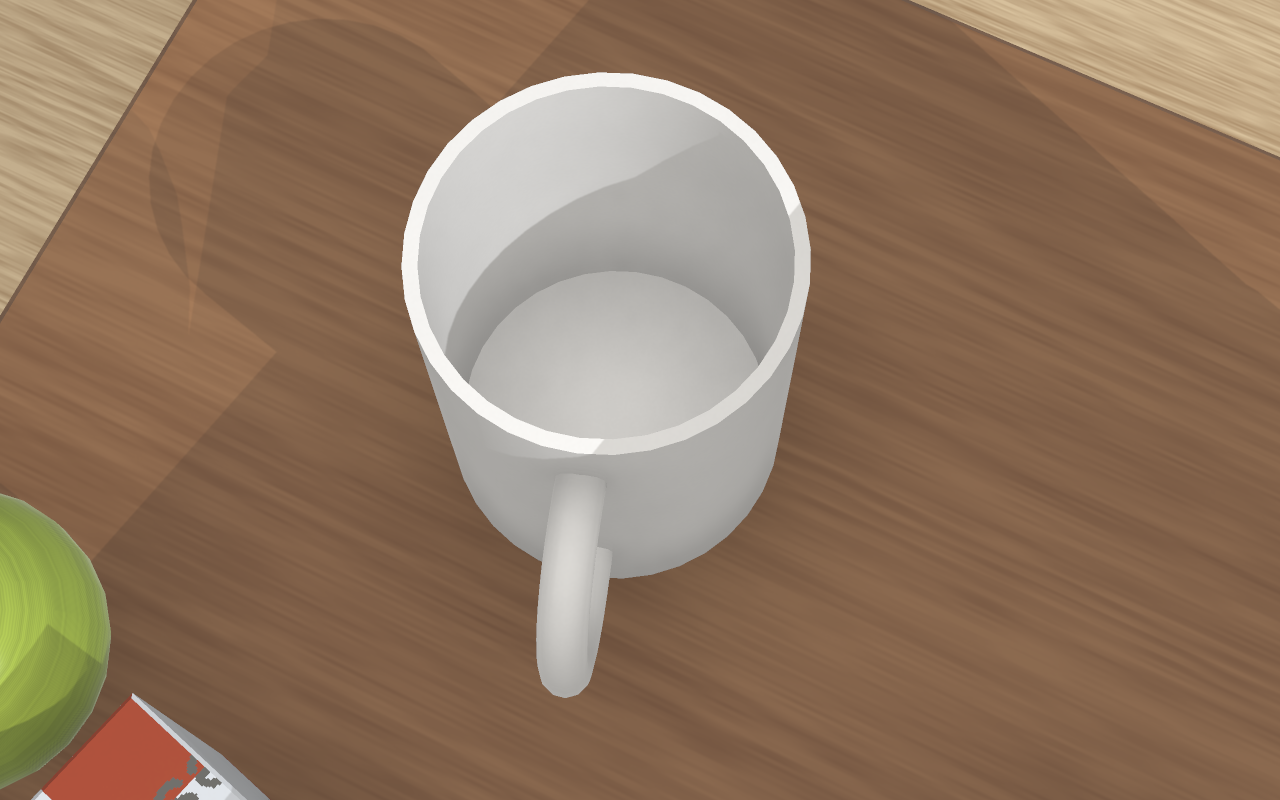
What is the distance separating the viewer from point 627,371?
0.492m

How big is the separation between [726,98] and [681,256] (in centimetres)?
5.7

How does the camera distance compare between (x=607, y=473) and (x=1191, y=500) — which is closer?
(x=607, y=473)

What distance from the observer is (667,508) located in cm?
42.8

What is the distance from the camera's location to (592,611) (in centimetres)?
45.0

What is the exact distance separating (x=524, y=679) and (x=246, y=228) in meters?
0.130

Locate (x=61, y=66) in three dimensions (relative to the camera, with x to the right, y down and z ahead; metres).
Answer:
(-0.330, -0.190, 1.193)

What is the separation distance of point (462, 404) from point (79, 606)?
105 mm

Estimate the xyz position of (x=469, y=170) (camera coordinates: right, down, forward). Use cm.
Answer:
(-3.4, -4.5, 41.2)

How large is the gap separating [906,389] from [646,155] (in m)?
0.099

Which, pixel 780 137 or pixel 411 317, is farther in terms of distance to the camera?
pixel 780 137

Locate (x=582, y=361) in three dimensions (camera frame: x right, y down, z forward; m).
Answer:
(-0.014, -0.009, 0.493)

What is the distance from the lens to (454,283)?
1.452 feet

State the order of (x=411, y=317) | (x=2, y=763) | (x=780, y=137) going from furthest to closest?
(x=780, y=137) > (x=2, y=763) > (x=411, y=317)

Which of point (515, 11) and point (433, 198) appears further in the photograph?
point (515, 11)

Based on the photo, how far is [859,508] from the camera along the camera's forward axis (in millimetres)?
486

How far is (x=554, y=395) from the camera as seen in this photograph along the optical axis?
0.491 meters

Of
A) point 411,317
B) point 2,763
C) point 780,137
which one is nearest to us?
point 411,317

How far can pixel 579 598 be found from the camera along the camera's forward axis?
39.3cm

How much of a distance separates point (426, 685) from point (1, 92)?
2.677ft

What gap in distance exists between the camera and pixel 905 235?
50.7cm

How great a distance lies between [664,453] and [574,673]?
50 millimetres

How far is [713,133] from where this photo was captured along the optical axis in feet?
1.344
